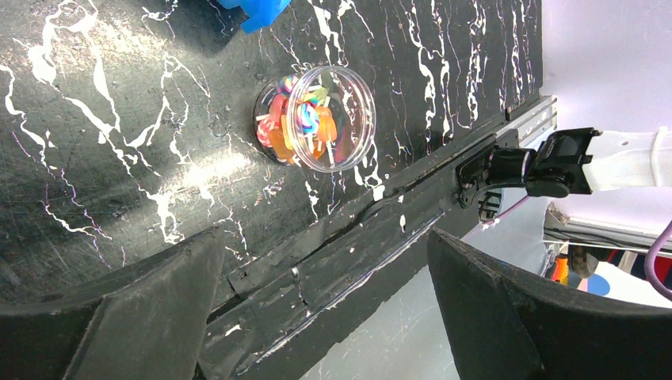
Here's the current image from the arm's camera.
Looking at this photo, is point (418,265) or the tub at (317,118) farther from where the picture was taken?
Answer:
Point (418,265).
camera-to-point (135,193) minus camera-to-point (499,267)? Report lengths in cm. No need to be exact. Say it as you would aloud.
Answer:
Fourteen centimetres.
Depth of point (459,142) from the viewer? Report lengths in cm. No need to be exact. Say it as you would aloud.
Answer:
Fifty centimetres.
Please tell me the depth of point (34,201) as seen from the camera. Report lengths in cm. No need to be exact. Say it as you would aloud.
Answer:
Twenty centimetres.
